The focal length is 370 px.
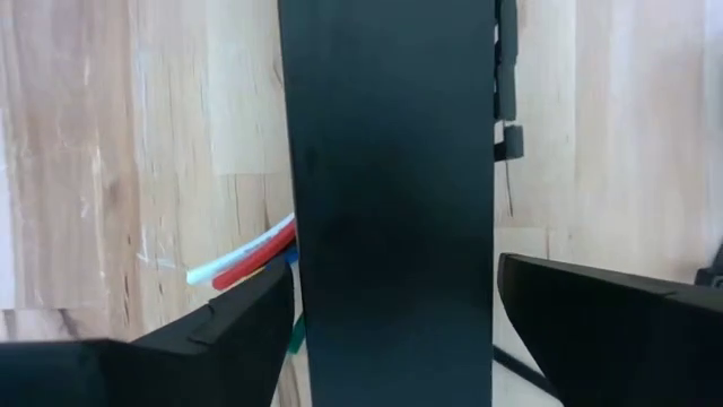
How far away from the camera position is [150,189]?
5.51 inches

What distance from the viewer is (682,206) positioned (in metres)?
0.131

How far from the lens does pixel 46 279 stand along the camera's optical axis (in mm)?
143

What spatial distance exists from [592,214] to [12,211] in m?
0.222

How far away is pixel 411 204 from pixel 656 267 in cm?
10.5

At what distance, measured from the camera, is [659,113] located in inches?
5.12

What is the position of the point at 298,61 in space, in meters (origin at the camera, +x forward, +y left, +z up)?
(0.087, 0.016, 0.035)

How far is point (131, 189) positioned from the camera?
0.140 metres

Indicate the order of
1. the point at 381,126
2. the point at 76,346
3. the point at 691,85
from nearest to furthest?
1. the point at 76,346
2. the point at 381,126
3. the point at 691,85

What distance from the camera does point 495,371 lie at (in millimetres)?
137

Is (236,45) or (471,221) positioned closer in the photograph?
(471,221)

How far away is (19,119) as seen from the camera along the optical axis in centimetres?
14.1

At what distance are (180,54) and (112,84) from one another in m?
0.029

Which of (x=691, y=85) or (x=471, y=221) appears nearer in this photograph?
(x=471, y=221)

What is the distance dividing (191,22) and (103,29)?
3.4cm

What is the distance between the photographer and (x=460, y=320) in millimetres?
98

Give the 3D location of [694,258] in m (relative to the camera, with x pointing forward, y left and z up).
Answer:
(0.132, -0.120, -0.019)

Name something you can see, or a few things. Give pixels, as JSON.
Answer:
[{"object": "cables", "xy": [250, 266]}]
